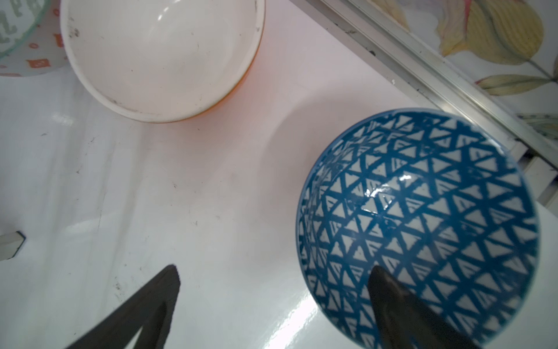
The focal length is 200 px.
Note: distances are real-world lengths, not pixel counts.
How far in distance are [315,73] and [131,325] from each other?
0.173 metres

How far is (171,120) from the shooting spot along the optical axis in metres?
0.108

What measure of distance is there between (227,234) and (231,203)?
0.024 m

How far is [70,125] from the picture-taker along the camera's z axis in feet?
0.554

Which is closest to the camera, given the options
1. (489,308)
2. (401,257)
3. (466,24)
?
(489,308)

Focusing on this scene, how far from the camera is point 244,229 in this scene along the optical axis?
0.160m

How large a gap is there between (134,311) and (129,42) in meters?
0.155

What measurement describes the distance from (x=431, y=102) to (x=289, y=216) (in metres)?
0.149

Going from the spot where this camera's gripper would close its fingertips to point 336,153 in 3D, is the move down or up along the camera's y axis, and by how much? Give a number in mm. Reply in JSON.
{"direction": "up", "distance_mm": 58}

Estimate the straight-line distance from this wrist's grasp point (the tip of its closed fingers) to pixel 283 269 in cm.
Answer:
6.8

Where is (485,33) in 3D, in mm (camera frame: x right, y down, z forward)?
(173, -101, 158)

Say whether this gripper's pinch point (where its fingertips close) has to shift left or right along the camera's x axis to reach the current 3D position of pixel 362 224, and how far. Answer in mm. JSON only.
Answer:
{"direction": "right", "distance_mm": 67}

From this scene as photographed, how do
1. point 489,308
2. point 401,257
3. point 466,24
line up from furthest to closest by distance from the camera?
point 466,24, point 401,257, point 489,308

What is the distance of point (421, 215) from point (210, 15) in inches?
8.58

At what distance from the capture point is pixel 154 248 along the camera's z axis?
0.164 meters

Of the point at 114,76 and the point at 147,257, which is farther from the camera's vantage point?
the point at 147,257

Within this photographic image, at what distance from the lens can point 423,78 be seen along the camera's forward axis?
0.169 m

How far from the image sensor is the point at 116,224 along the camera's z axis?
166 millimetres

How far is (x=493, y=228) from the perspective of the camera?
116mm

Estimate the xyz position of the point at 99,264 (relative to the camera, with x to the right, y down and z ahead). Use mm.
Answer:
(-147, 78, 166)

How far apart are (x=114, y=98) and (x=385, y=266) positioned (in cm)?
20.4

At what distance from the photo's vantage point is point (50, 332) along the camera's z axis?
6.59 inches

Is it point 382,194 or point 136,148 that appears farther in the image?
point 136,148

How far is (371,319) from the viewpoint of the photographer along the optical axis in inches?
4.51

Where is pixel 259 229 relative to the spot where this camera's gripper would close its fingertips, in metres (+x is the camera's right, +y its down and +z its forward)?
(-0.011, -0.003, 0.064)

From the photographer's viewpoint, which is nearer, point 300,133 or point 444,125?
point 444,125

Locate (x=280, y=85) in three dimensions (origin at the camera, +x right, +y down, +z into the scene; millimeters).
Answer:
(7, -63, 159)
